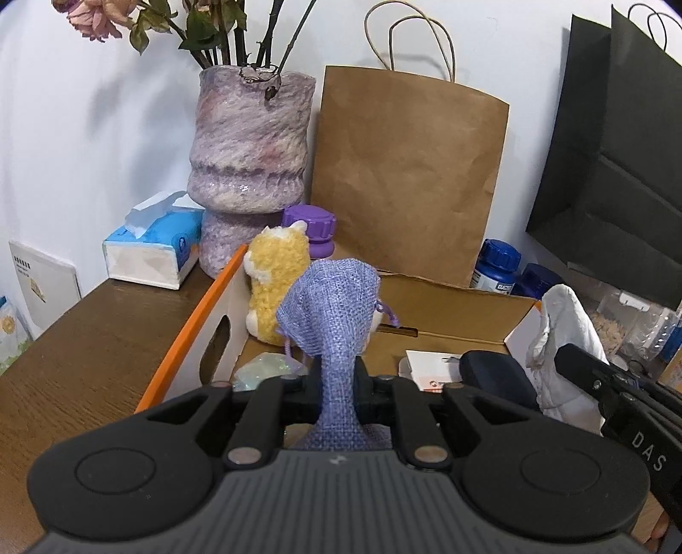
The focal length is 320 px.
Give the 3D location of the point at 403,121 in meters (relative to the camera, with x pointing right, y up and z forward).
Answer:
(0.064, 0.161, 0.281)

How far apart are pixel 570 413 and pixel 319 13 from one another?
1.520 feet

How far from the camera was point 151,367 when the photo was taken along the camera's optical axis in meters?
0.228

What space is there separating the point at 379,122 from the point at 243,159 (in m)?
0.139

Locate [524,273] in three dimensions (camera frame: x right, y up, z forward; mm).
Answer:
(243, 14, 365)

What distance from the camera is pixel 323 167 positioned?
1.095 ft

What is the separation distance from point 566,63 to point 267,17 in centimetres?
38.3

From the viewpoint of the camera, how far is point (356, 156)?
0.313m

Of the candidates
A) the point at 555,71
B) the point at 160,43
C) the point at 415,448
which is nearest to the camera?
the point at 415,448

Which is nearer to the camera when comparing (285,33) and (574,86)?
(574,86)

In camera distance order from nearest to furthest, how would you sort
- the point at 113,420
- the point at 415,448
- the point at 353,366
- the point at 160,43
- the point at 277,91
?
the point at 415,448 < the point at 353,366 < the point at 113,420 < the point at 277,91 < the point at 160,43

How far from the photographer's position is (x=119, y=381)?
205 millimetres

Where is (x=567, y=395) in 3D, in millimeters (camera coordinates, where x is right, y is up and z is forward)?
(139, -68, 147)

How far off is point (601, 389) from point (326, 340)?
14.7 cm

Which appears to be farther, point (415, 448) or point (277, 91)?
point (277, 91)

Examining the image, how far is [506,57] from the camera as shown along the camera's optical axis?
272 millimetres

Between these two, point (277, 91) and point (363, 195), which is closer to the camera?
point (277, 91)

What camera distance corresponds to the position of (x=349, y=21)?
286mm

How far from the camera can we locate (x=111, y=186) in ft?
1.451

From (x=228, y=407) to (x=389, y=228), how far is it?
27.6 centimetres

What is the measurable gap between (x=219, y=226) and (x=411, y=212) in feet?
0.665

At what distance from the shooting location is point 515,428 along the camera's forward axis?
6.2 centimetres

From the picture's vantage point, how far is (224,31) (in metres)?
0.212
